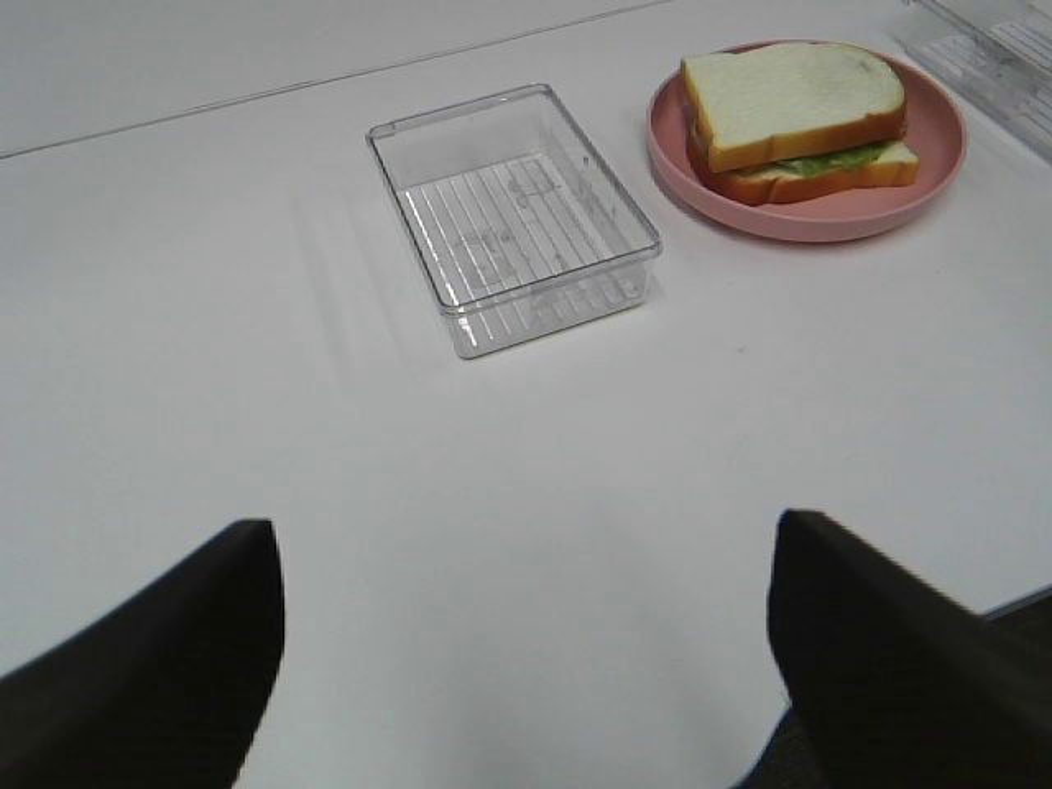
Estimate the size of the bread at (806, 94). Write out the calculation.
Physical size ≈ 13.6 cm
Opposite edges: (698, 116), (896, 77)
Size in pixels = √((896 - 698)² + (116 - 77)²) = 202 px
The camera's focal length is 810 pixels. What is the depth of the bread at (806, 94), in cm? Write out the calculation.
Distance from the camera = focal length × physical size / size in pixels = 810 × 13.6 / 202 = 54.5 cm
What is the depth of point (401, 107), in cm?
65.5
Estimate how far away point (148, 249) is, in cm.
55.8
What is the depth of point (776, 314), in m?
0.484
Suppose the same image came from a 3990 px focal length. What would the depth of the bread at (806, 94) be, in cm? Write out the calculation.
Distance from the camera = focal length × physical size / size in pixels = 3990 × 13.6 / 202 = 268.6 cm
